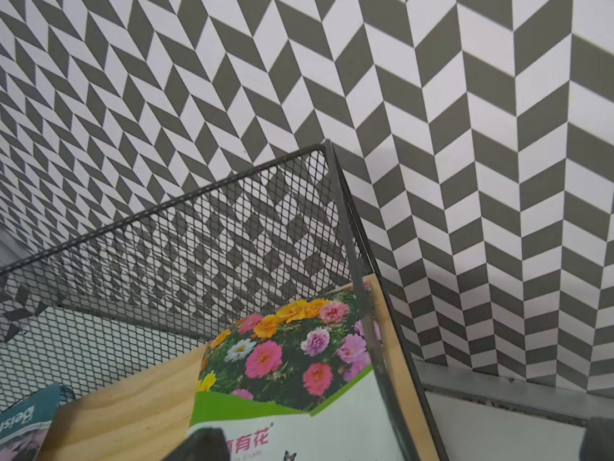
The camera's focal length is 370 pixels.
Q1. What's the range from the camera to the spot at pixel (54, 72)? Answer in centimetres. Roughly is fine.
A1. 36 cm

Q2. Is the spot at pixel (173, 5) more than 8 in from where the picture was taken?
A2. yes

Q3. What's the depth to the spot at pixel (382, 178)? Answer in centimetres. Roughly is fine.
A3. 26 cm

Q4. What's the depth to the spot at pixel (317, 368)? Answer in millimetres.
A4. 194 mm

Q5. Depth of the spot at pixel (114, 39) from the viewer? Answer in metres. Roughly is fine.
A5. 0.30 m

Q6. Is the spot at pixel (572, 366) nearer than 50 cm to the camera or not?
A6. yes

